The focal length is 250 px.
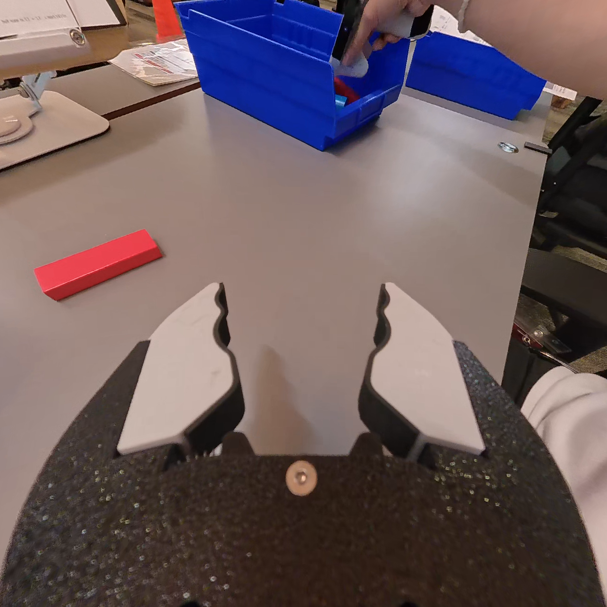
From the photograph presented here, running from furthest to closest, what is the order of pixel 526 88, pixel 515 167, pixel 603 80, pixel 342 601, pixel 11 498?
pixel 526 88, pixel 515 167, pixel 603 80, pixel 11 498, pixel 342 601

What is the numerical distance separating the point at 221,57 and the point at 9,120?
0.950 feet

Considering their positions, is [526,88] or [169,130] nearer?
[169,130]

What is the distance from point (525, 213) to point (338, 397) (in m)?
0.37

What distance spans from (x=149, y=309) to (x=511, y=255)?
0.39 metres

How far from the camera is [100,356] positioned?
0.638 feet

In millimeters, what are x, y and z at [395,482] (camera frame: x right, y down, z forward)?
(17, 34, 48)

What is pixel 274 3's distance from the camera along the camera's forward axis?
1.525ft

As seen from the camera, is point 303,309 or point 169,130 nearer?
point 303,309

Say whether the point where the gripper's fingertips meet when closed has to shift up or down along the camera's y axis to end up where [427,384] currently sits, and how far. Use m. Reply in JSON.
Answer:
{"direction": "down", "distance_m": 0.034}

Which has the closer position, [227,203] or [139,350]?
[139,350]

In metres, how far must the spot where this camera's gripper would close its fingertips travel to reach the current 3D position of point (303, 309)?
0.09

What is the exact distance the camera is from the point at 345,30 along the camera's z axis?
1.121 ft

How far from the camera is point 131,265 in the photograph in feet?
0.77

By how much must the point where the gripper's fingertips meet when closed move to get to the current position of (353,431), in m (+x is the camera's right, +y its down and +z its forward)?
(0.036, 0.102, 0.039)

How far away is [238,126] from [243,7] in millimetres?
226

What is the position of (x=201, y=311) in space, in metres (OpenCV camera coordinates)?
(-0.040, 0.003, 0.101)

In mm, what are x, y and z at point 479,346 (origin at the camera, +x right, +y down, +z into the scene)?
(158, 39, 229)

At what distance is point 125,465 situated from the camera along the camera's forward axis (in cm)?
5.4

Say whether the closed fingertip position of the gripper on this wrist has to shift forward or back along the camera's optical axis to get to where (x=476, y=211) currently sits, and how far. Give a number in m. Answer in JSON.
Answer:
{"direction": "forward", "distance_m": 0.193}

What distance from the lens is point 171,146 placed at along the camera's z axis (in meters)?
0.35

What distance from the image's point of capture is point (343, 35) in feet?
1.14

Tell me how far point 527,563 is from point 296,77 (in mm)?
437

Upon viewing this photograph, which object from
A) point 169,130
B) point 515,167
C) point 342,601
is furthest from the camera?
point 515,167

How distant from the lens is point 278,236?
0.918 feet

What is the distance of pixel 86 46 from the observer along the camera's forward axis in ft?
0.87

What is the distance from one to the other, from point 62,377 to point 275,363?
153mm
